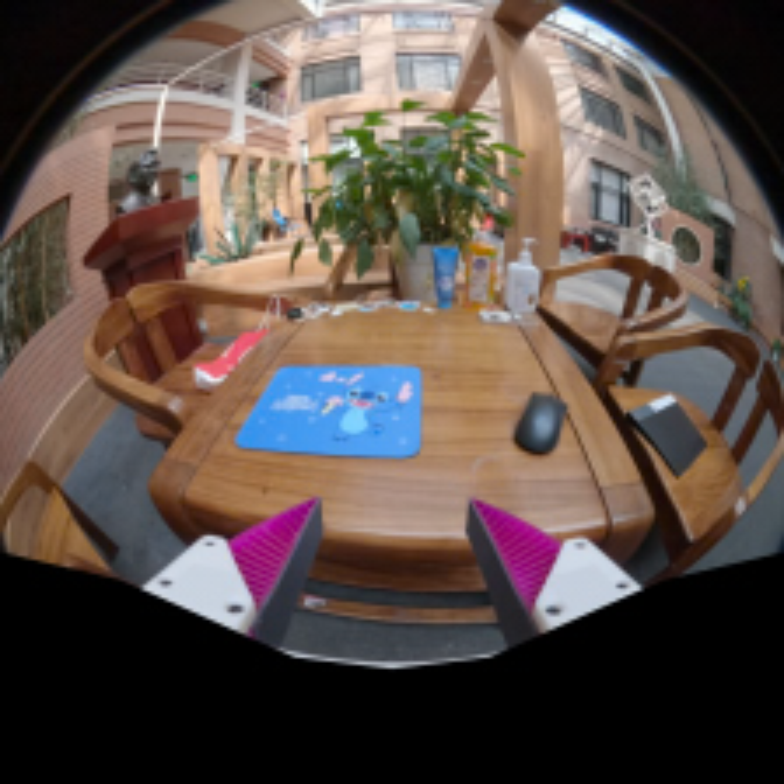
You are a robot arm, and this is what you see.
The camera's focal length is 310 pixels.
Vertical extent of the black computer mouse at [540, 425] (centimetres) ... 3.0
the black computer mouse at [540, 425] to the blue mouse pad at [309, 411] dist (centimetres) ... 32.8
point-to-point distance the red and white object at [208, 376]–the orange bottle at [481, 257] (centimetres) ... 79.8
